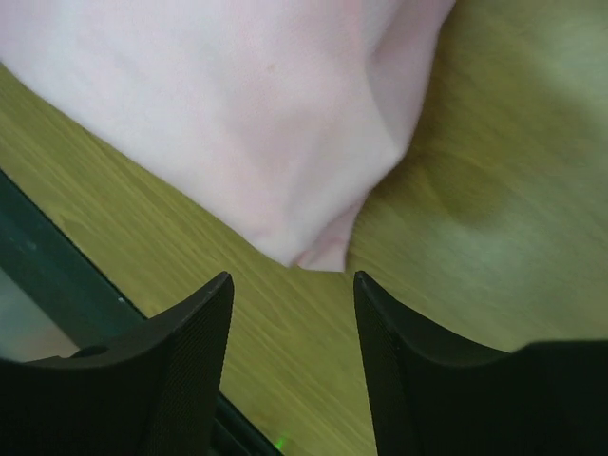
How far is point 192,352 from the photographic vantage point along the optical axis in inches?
3.85

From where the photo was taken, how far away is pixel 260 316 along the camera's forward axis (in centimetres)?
25.3

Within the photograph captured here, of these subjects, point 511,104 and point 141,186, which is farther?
point 141,186

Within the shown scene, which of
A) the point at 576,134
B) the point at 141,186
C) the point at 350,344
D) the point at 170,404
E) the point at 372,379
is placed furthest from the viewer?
the point at 141,186

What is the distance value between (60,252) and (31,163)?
0.268 feet

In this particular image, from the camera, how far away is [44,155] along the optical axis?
28.5cm

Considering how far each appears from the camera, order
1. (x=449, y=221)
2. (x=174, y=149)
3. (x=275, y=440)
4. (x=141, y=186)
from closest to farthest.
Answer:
(x=449, y=221)
(x=174, y=149)
(x=141, y=186)
(x=275, y=440)

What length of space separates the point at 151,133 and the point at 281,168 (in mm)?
81

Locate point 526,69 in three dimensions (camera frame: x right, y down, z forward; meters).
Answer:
(0.082, -0.059, 0.137)

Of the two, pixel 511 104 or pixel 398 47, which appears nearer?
pixel 398 47

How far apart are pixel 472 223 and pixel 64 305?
38.4cm

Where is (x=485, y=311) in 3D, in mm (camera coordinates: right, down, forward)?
(88, 40, 182)

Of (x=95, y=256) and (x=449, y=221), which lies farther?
(x=95, y=256)

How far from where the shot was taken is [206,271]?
0.258 meters

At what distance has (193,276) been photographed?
0.267 metres

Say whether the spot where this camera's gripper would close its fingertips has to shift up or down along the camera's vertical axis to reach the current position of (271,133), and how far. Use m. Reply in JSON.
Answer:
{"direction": "up", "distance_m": 0.064}

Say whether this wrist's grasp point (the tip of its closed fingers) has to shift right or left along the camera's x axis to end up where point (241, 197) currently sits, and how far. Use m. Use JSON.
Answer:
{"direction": "left", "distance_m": 0.027}

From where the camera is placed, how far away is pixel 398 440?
8.1 centimetres

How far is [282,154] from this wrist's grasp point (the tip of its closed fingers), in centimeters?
5.9

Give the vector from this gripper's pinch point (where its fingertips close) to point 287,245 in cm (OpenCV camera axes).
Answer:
(-0.3, -1.2, 3.7)

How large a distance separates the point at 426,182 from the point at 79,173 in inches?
9.78

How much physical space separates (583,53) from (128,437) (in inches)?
6.82

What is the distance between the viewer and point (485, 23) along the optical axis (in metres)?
0.136

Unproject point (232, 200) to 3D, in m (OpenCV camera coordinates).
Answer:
(-0.039, -0.015, 0.196)

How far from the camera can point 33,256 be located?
35.6 centimetres

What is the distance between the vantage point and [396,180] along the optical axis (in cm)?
17.5

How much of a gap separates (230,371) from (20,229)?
24.3 centimetres
